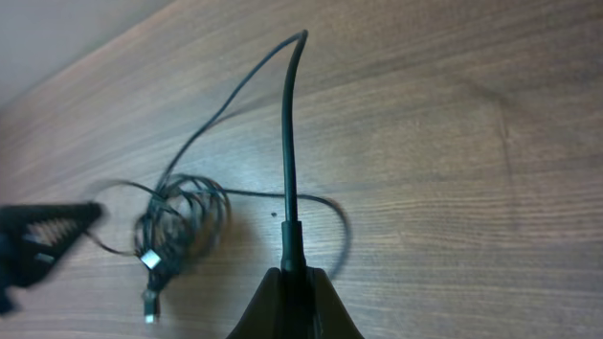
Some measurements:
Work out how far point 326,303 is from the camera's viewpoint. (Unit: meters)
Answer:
It's about 0.070 m away.
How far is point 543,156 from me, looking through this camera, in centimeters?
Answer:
About 20.3 cm from the camera.
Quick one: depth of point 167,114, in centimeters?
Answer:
It's roughly 40.9 cm from the lens.
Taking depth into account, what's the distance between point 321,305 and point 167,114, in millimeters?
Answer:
Around 399 mm.
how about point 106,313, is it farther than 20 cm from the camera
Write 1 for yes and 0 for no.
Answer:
1
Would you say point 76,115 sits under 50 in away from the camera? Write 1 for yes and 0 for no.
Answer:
1
